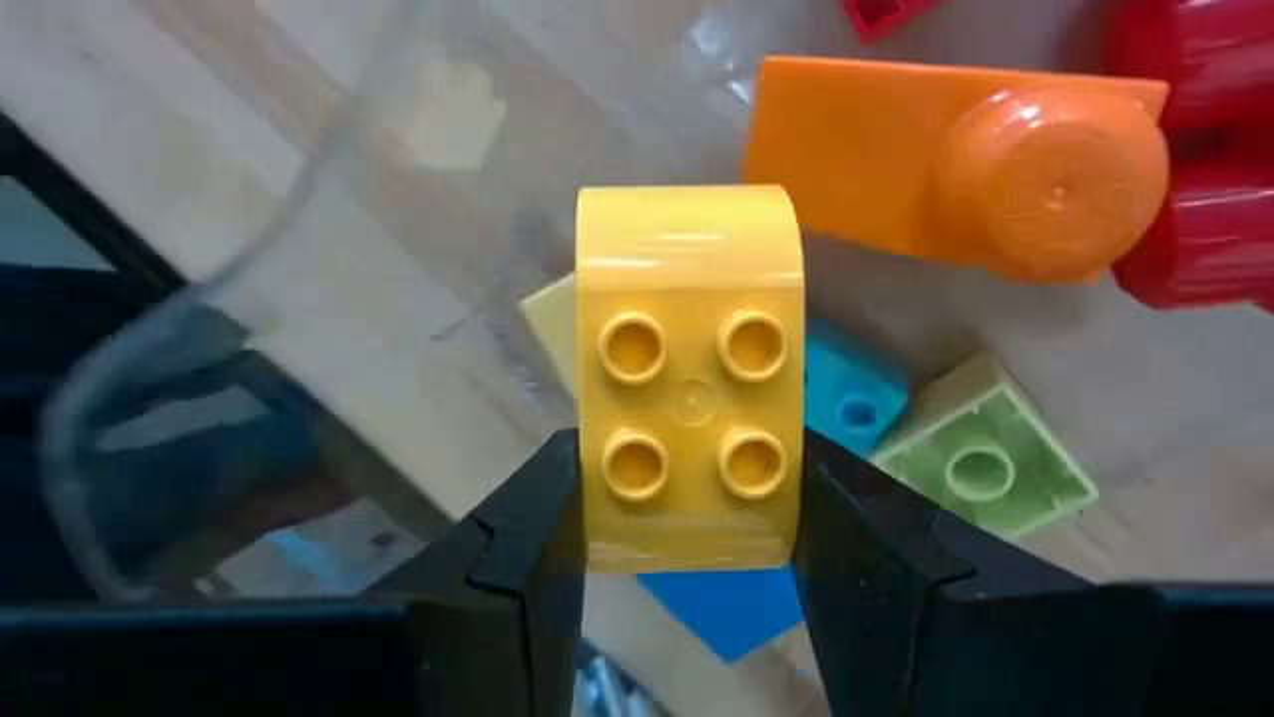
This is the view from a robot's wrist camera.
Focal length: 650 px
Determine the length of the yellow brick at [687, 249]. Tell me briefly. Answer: The true length of the yellow brick at [687, 249], not its pixel size, is 5.7 cm.
